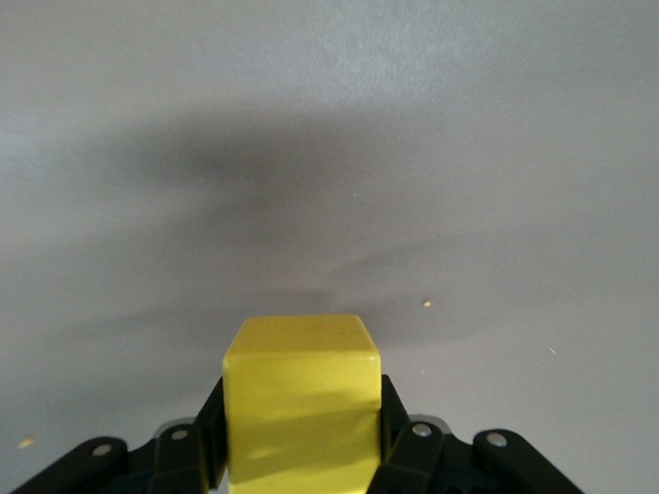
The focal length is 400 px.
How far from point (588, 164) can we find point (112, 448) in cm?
22.4

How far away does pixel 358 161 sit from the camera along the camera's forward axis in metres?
0.187

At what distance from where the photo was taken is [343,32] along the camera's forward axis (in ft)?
0.553

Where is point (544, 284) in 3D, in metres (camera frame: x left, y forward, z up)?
(-0.114, 0.213, -0.019)

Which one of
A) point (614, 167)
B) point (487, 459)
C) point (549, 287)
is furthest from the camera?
point (549, 287)

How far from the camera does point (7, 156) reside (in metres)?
0.181

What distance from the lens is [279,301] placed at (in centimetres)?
21.0

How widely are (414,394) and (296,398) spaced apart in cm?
12.9

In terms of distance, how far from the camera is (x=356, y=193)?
0.633 feet

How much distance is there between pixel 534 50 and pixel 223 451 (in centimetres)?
20.5

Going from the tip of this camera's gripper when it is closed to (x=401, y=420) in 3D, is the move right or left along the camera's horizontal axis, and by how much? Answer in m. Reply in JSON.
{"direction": "right", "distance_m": 0.032}

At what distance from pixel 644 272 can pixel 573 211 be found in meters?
0.058

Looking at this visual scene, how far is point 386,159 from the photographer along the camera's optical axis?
188 mm

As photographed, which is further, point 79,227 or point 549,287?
point 549,287

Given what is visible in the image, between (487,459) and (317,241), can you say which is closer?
(487,459)

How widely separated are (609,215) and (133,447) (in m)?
0.299

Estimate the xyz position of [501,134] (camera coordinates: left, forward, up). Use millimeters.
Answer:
(-79, 185, 54)

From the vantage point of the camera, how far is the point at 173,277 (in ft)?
0.670

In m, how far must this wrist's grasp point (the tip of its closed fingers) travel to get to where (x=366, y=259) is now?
0.073

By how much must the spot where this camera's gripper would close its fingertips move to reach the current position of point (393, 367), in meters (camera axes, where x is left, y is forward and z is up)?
(-0.046, 0.064, -0.008)

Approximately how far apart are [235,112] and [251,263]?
73 millimetres

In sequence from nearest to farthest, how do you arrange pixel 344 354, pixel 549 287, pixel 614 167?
pixel 344 354 < pixel 614 167 < pixel 549 287

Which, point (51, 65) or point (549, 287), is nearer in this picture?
point (51, 65)

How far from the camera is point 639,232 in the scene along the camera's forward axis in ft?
0.672

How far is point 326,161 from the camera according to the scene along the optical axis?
0.187 metres

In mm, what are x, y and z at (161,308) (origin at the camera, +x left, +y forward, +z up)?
(90, 210, -32)

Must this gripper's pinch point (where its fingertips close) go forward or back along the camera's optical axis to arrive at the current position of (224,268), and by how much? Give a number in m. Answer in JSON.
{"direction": "forward", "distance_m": 0.040}
